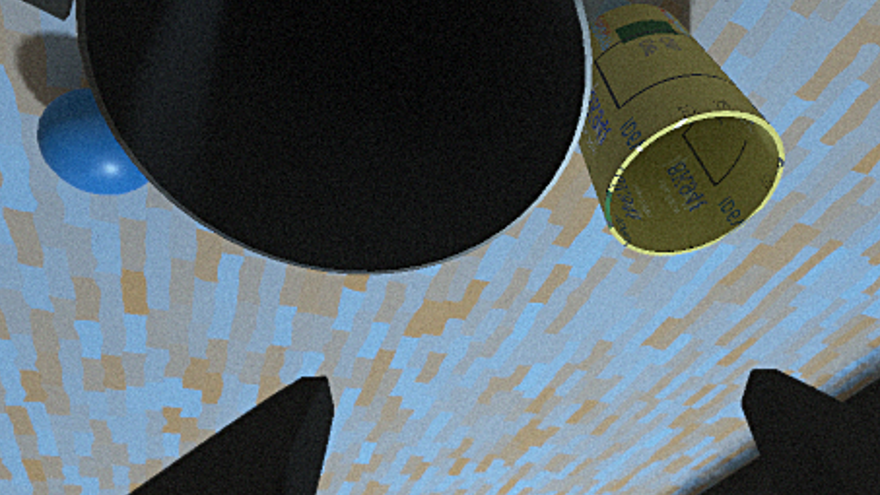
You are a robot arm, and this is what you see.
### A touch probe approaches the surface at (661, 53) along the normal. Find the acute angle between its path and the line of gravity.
88 degrees

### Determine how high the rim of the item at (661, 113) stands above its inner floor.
7.9 centimetres

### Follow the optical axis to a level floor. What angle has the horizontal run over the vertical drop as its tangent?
44 degrees

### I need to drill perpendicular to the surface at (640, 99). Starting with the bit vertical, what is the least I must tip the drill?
89 degrees

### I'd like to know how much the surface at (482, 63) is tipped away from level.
82 degrees

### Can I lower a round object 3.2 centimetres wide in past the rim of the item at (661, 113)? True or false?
True

